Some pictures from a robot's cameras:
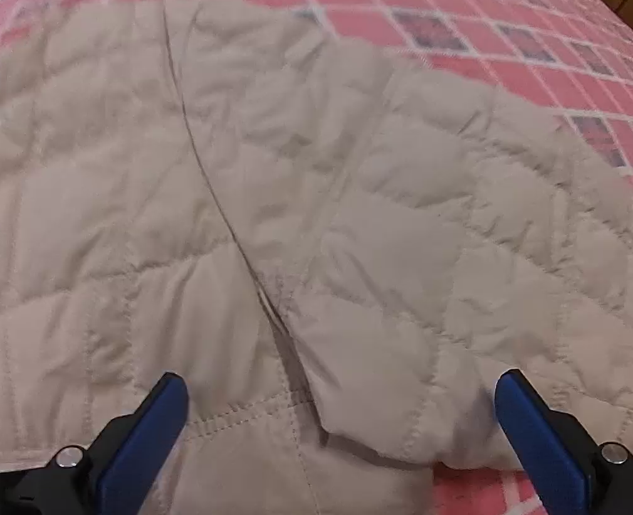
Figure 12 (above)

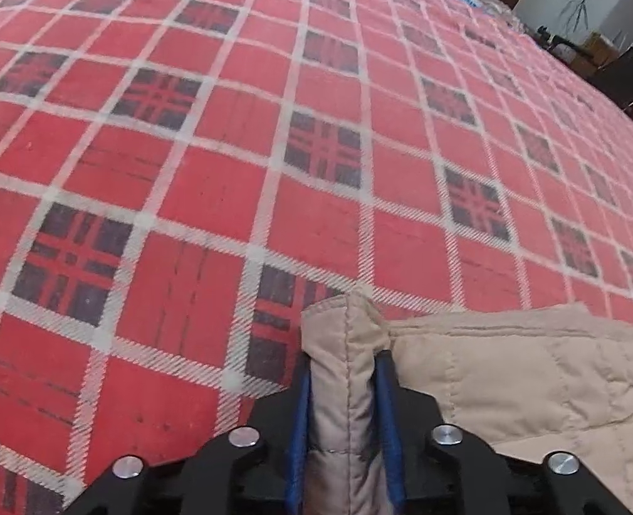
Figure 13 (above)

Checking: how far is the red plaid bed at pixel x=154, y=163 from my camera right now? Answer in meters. 0.150
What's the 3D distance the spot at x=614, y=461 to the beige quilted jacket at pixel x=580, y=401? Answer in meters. 0.044
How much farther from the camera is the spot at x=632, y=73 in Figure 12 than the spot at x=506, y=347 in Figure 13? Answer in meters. 0.145
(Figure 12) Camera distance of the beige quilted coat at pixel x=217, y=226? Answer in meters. 0.146
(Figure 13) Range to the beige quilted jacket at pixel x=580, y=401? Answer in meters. 0.134
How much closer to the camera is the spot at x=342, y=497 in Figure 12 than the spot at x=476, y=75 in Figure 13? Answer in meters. 0.189
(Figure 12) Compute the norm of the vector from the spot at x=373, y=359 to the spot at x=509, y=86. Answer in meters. 0.209
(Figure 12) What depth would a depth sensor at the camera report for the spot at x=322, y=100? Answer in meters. 0.171
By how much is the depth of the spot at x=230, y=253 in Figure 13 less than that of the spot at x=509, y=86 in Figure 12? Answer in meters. 0.078
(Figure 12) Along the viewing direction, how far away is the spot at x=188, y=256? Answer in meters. 0.139
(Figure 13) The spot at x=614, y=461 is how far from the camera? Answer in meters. 0.125
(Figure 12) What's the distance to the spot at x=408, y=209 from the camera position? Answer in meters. 0.153
